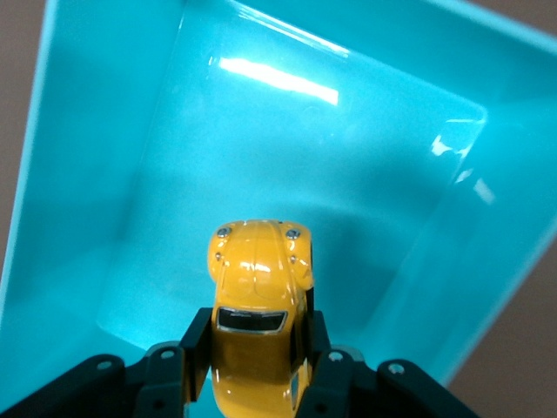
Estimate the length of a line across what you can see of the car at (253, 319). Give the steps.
True size: about 4.4 cm
Endpoints: (211, 319), (312, 319)
Apparent size = 312 - 211 = 101 px
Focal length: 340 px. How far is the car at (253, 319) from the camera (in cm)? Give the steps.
Depth = focal length * true size / apparent size = 340 * 4.4 / 101 = 14.8 cm
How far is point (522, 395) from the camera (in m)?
0.278
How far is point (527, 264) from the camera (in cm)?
16.6
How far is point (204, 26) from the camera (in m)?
0.237
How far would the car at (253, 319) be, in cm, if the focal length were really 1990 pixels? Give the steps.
Depth = focal length * true size / apparent size = 1990 * 4.4 / 101 = 86.7 cm
